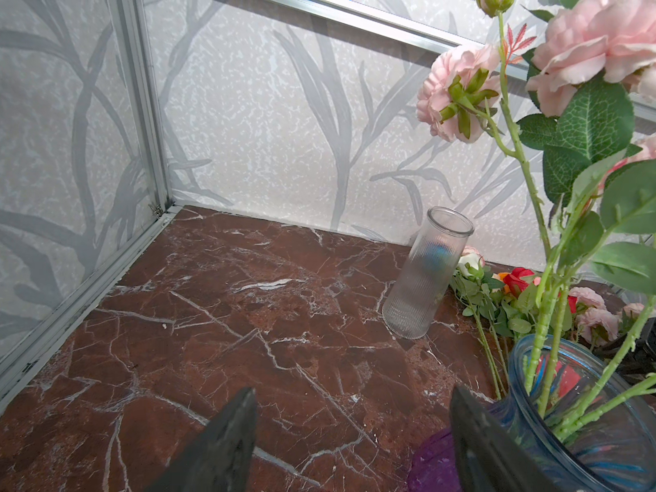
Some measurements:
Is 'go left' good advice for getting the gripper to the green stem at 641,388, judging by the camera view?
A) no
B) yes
A

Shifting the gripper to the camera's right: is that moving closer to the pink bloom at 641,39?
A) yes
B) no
A

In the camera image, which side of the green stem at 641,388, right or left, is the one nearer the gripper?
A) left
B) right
A

